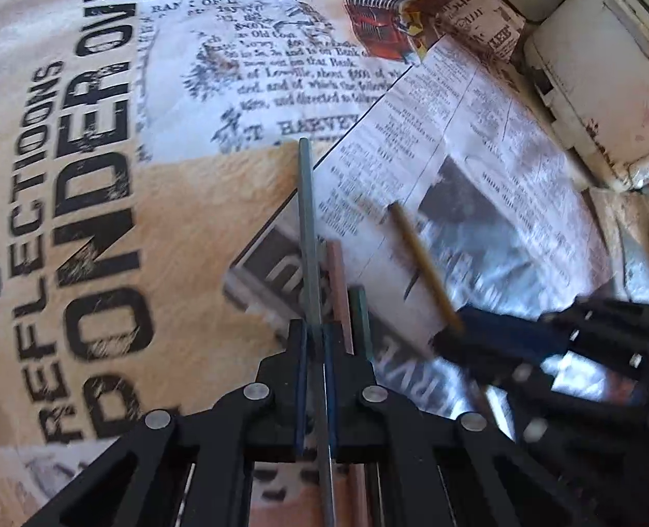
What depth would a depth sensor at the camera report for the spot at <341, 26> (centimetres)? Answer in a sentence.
In camera coordinates, the spot at <341, 26> has a depth of 18.9 centimetres.
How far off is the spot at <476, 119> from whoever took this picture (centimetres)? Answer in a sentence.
The z-distance from the camera to the spot at <476, 119> is 21.0 centimetres.
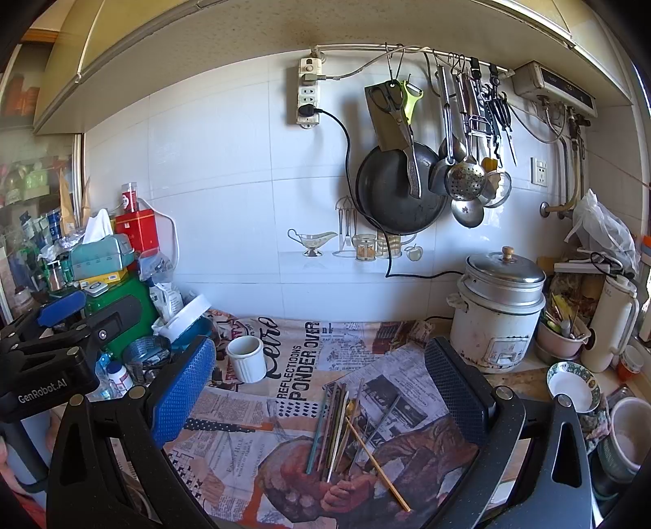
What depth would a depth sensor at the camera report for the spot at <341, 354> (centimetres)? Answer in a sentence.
In camera coordinates, the spot at <341, 354> has a depth of 67.1 centimetres.
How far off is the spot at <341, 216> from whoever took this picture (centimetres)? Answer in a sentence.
The z-distance from the camera to the spot at <341, 216> is 65.2 centimetres.
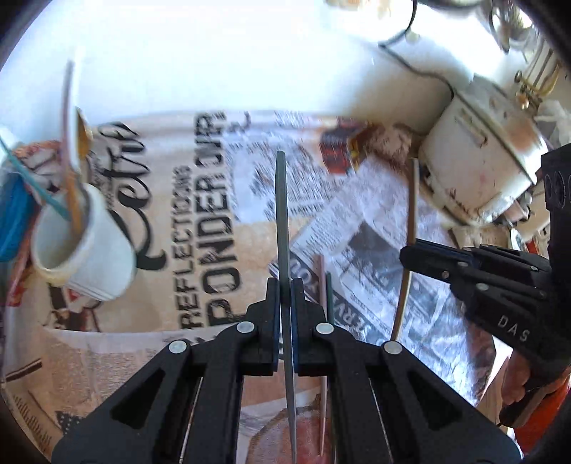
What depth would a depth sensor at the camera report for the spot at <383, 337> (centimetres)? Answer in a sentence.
In camera coordinates, the spot at <383, 337> has a depth of 21.7 centimetres.
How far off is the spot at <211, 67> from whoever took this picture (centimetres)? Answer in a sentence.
The z-distance from the camera to the spot at <211, 67> is 21.8 centimetres.
